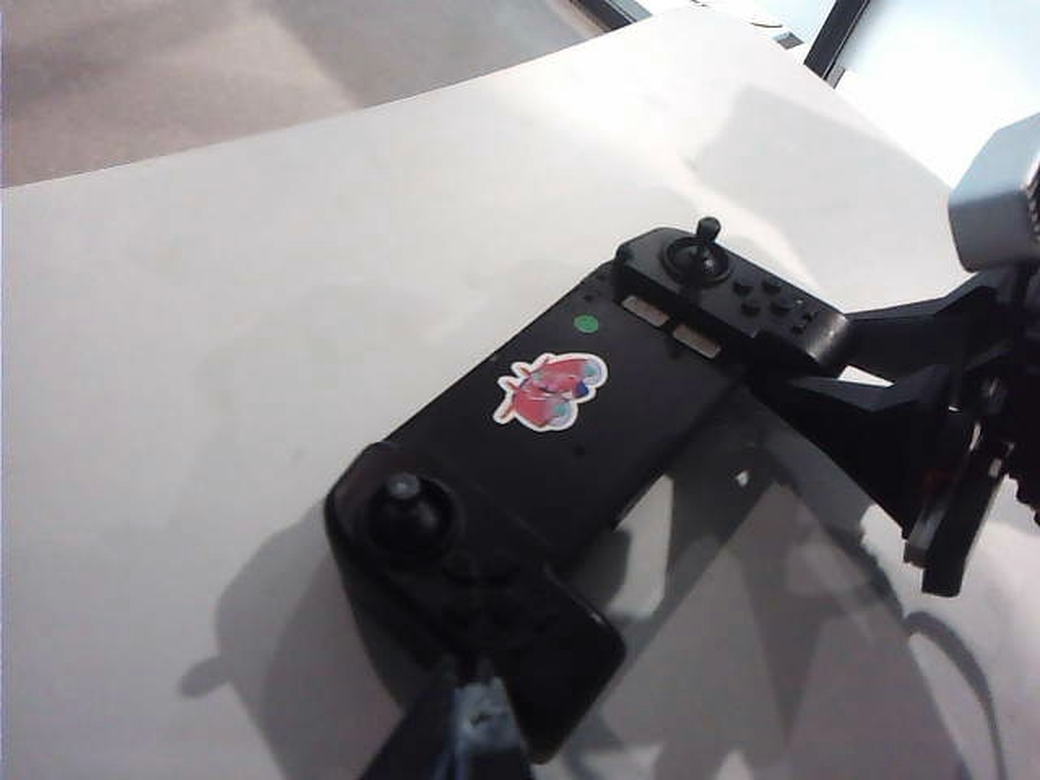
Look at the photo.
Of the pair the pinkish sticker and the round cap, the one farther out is the pinkish sticker.
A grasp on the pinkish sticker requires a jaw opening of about 37 millimetres.
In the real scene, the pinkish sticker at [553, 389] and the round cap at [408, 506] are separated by 82 millimetres, point to point.
